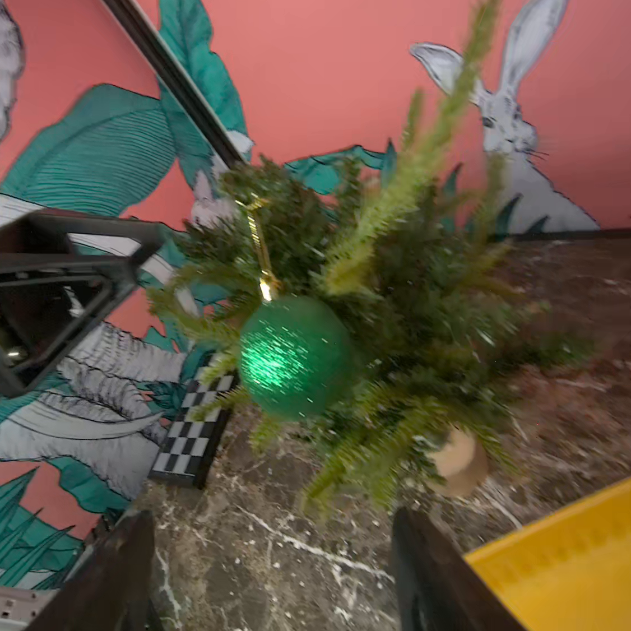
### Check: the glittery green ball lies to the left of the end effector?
nope

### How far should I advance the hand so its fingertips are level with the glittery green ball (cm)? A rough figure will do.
approximately 8 cm

